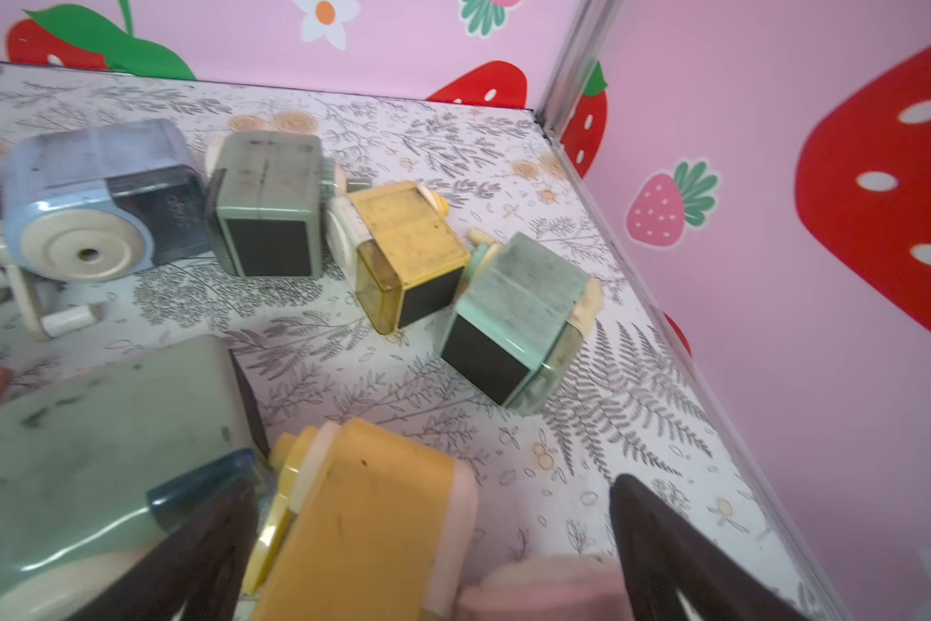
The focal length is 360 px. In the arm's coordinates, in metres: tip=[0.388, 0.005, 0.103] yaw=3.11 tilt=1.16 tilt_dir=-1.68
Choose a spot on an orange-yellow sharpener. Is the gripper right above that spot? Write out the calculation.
Orange-yellow sharpener: pixel (367, 525)
Where the gripper would land: (408, 533)
Error right in the picture ≈ -0.016 m
Error up in the picture ≈ 0.002 m
Picture right, in the arm's axes = (cos(yaw), sin(yaw)) = (cos(3.11), sin(3.11)) = (-1.000, 0.032)
Picture up, in the arm's axes = (-sin(yaw), cos(yaw)) = (-0.032, -1.000)
Move = error right × picture right + error up × picture up = -0.016 × (-1.000, 0.032) + 0.002 × (-0.032, -1.000) = (0.016, -0.003) m
New position = tip + move = (0.388, 0.005) + (0.016, -0.003) = (0.404, 0.002) m
Distance to move = √(0.016² + (-0.003)²) = 0.016 m
Lined up (within 0.02 m)? 0.016 < 0.02, so yes
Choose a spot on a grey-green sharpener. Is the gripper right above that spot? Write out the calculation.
Grey-green sharpener: pixel (93, 454)
Where the gripper would land: (408, 533)
Error right in the picture ≈ -0.106 m
Error up in the picture ≈ 0.015 m
Picture right, in the arm's axes = (cos(yaw), sin(yaw)) = (cos(3.11), sin(3.11)) = (-1.000, 0.032)
Picture up, in the arm's axes = (-sin(yaw), cos(yaw)) = (-0.032, -1.000)
Move = error right × picture right + error up × picture up = -0.106 × (-1.000, 0.032) + 0.015 × (-0.032, -1.000) = (0.106, -0.018) m
New position = tip + move = (0.388, 0.005) + (0.106, -0.018) = (0.494, -0.013) m
Distance to move = √(0.106² + (-0.018)²) = 0.108 m
Lined up (within 0.02 m)? 0.108 ≥ 0.02, so no
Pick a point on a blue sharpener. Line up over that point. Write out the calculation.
Blue sharpener: pixel (93, 206)
Where the gripper would land: (408, 533)
Error right in the picture ≈ -0.166 m
Error up in the picture ≈ 0.122 m
Picture right, in the arm's axes = (cos(yaw), sin(yaw)) = (cos(3.11), sin(3.11)) = (-1.000, 0.032)
Picture up, in the arm's axes = (-sin(yaw), cos(yaw)) = (-0.032, -1.000)
Move = error right × picture right + error up × picture up = -0.166 × (-1.000, 0.032) + 0.122 × (-0.032, -1.000) = (0.162, -0.127) m
New position = tip + move = (0.388, 0.005) + (0.162, -0.127) = (0.550, -0.122) m
Distance to move = √(0.162² + (-0.127)²) = 0.206 m
Lined up to begin with (within 0.02 m)? 0.206 ≥ 0.02, so no
